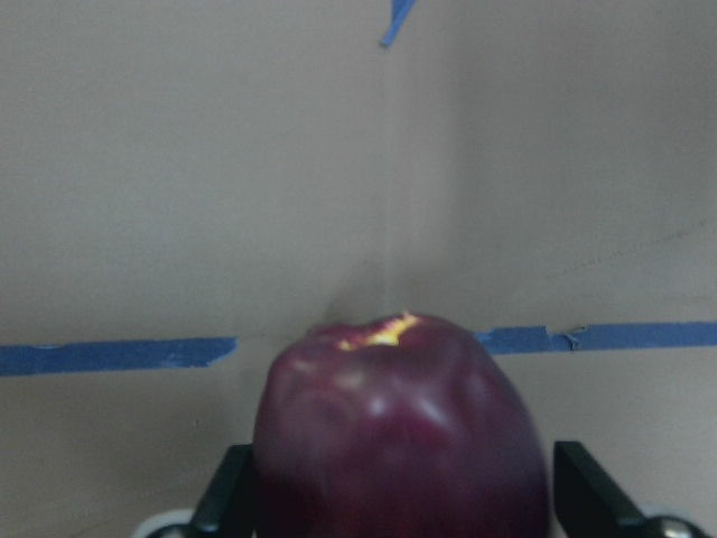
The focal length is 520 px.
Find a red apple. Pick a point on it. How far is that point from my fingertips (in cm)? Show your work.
Where the fingertips would meet: pixel (401, 457), depth ≈ 16.0 cm
Red apple: pixel (394, 432), depth ≈ 14.3 cm
Ahead = object depth - fingertip depth = 14.3 - 16.0 = -1.7 cm
Right of the fingertips ≈ -0.3 cm
Down from the fingertips ≈ -1.3 cm
Distance = √(ahead² + right² + down²) = √((-1.7)² + (-0.3)² + (-1.3)²) = 2.2 cm
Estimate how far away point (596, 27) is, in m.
0.18
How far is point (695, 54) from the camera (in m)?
0.18
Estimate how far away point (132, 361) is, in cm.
17.0
